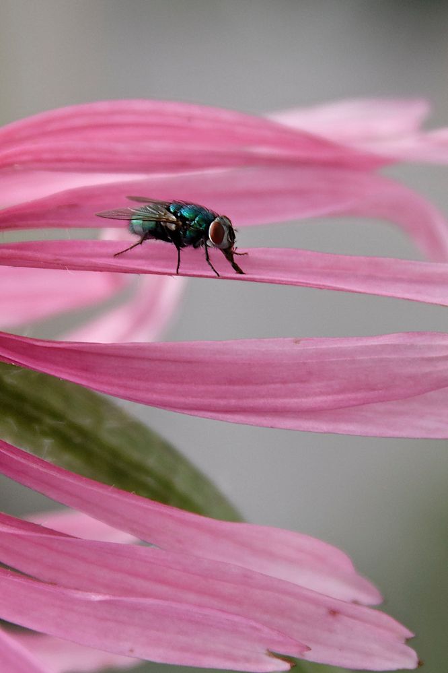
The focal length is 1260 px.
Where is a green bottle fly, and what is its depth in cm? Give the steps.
Position in the image: (179, 227)
Opposite edges: (96, 213), (233, 242)
Size in pixels = sqrt((233 - 96)**2 + (242 - 213)**2) = 140 px
True size ~ 1.0 cm
Distance from the camera = focal length * true size / size in pixels = 1260 * 1.0 / 140 = 9.0 cm
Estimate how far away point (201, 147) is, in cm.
8.5
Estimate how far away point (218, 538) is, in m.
0.079
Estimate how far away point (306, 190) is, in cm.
9.1
